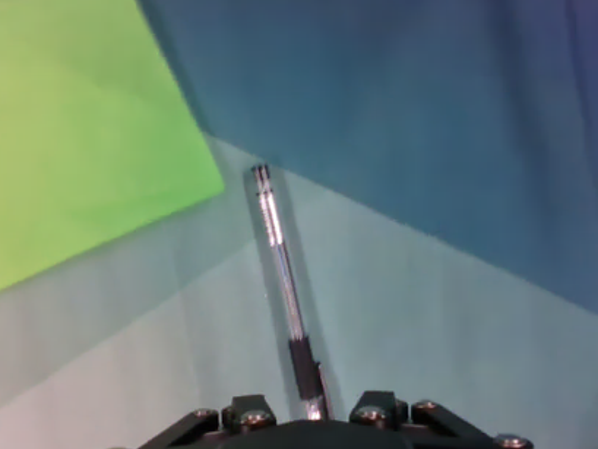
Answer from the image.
Camera-to-point at 100,385 range? Round it. Tell me briefly. Answer: 12 in, roughly.
depth from camera for the point at 63,142
Round it. Answer in a sentence. Answer: That's 12 in.
Distance of the point at 357,5 from the lens? Round it. Tell me briefly. Answer: About 12 in from the camera.
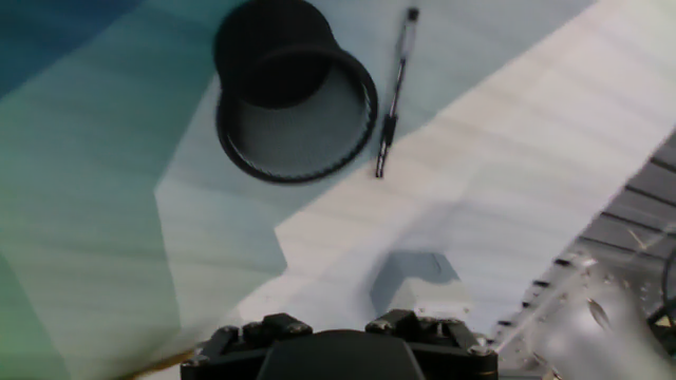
Camera-to-point at 312,201 range? Round it. Tell me briefly. Answer: 17 in, roughly.
depth from camera for the point at 179,266
Round it. Answer in a sentence. Answer: That's 17 in.
Distance of the point at 354,122 from the lens? Round it. Tell me briefly. Answer: About 12 in from the camera.
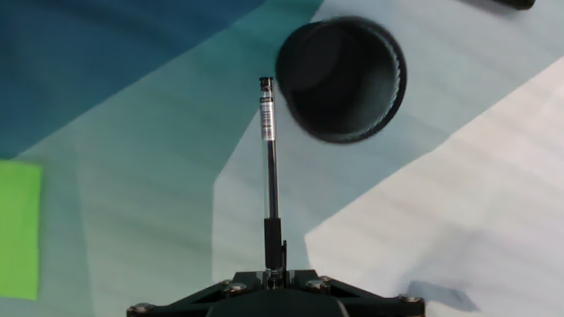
Camera-to-point at 186,258 range? Round it. Tell me briefly. Answer: 18 in, roughly.
depth from camera for the point at 546,99
Round it. Answer in a sentence. Answer: That's 18 in.
Distance of the point at 111,93 from the lens? Round it. Tell me briefly. Answer: About 16 in from the camera.
